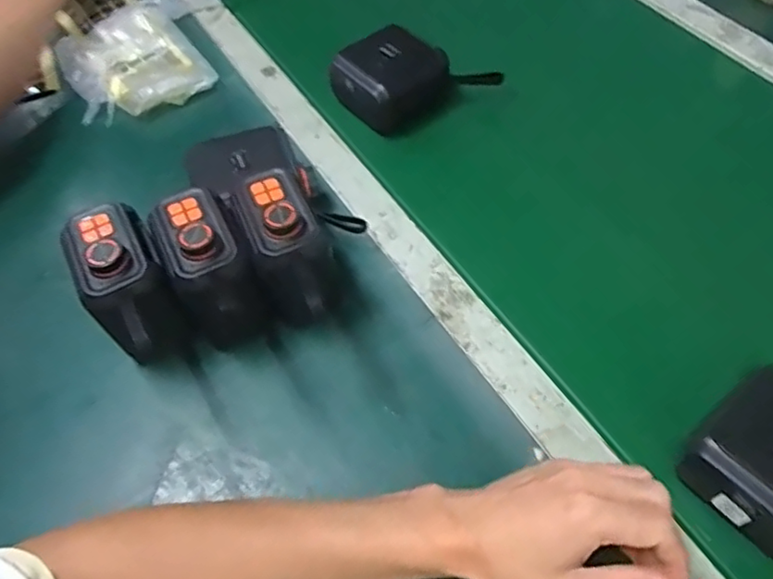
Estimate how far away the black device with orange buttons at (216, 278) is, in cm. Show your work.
Edges: (175, 194), (242, 343)
True span ≈ 12.1 cm
Apparent span = sqrt((242 - 175)^2 + (343 - 194)^2) = 163 px
Focal length ≈ 610 px
Depth = focal length * true span / apparent span = 610 * 12.1 / 163 = 45.3 cm
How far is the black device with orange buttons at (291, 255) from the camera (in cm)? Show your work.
Edges: (264, 171), (314, 321)
True span ≈ 11.9 cm
Apparent span = sqrt((314 - 264)^2 + (321 - 171)^2) = 158 px
Depth = focal length * true span / apparent span = 610 * 11.9 / 158 = 45.9 cm
